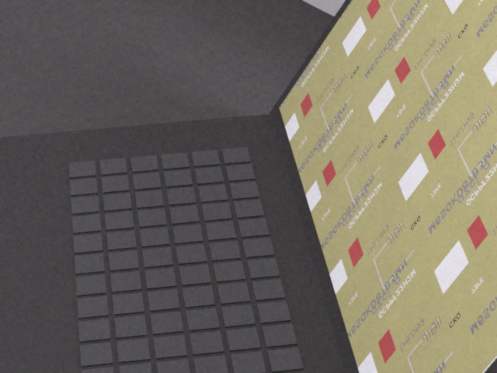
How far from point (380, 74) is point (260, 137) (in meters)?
0.121

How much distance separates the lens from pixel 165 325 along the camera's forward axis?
72.9 cm

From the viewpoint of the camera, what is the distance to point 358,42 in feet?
2.706

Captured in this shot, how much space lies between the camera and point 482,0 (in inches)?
28.13

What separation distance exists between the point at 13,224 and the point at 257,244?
0.469 ft

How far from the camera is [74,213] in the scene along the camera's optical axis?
0.813 metres

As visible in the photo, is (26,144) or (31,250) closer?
(31,250)

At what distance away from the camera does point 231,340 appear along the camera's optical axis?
71.8cm

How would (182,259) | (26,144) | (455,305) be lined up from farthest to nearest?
(26,144)
(182,259)
(455,305)

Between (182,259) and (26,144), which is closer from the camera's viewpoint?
(182,259)

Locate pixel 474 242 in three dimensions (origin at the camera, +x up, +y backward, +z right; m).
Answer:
(-0.026, -0.639, 0.104)

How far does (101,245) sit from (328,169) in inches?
5.39

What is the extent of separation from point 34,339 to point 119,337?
4.4cm

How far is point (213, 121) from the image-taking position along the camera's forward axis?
0.895m

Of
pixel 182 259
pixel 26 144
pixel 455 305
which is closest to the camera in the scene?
pixel 455 305

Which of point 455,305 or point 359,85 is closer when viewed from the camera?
point 455,305

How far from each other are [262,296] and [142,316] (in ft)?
0.214

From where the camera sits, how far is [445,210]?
26.43 inches

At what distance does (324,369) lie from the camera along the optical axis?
701 millimetres

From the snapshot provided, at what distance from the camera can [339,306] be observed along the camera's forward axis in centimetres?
72.8

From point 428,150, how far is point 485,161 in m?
0.055

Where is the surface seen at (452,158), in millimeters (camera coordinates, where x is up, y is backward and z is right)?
(14, -684, 100)

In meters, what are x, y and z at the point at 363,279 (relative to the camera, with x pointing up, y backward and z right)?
(-0.048, -0.716, 0.059)
